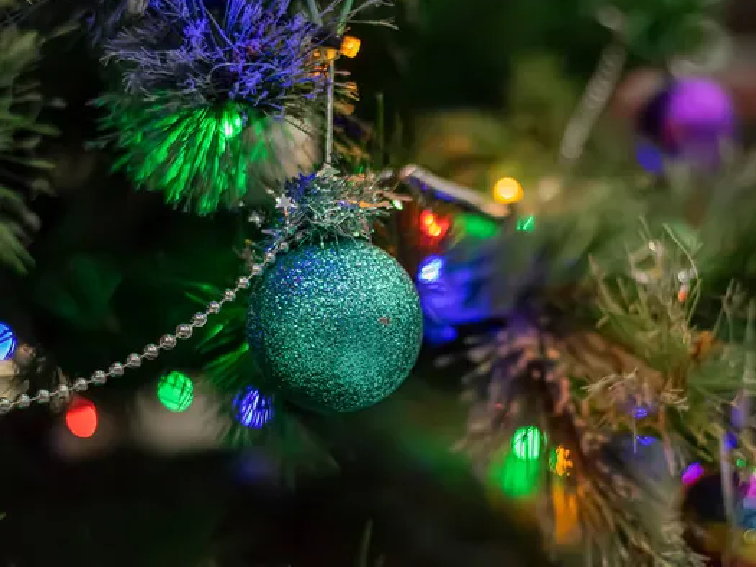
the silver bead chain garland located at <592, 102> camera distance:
614mm.
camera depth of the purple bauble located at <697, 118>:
647mm.
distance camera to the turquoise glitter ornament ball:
430mm.
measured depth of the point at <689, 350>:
451mm.
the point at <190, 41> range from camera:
425mm.
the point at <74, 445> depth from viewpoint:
530mm.
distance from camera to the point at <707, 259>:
492mm.
